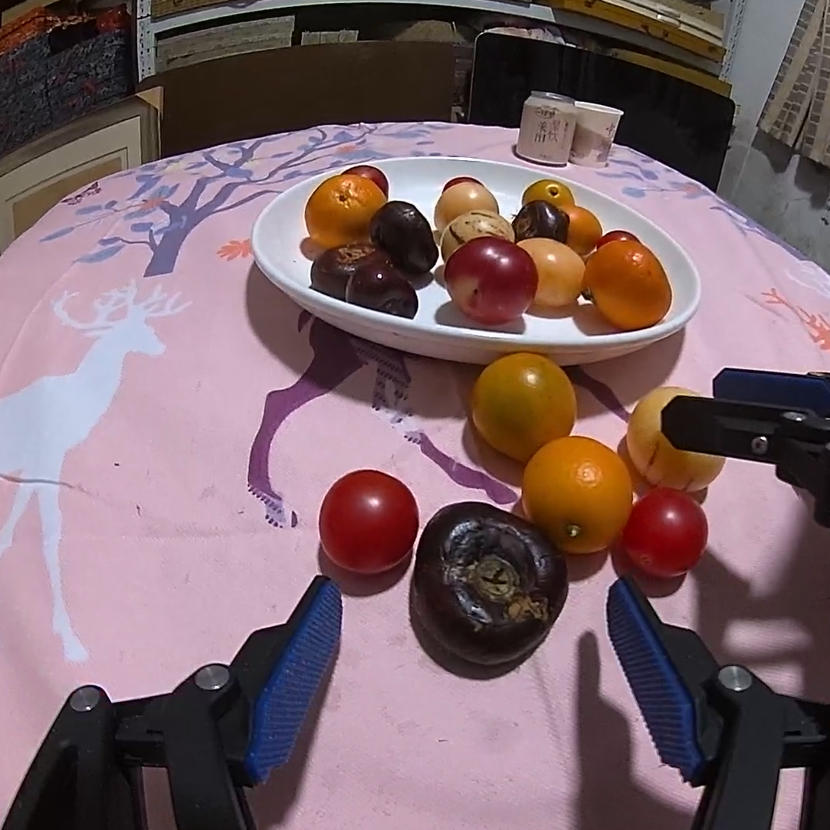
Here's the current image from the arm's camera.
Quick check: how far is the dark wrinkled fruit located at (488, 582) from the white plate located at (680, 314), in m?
0.160m
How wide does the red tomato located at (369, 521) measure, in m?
0.028m
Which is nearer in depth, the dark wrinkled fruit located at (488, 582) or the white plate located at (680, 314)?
the dark wrinkled fruit
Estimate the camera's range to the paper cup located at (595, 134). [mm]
462mm
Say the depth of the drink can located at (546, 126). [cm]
43.4cm
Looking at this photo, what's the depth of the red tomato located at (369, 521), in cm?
12.5cm
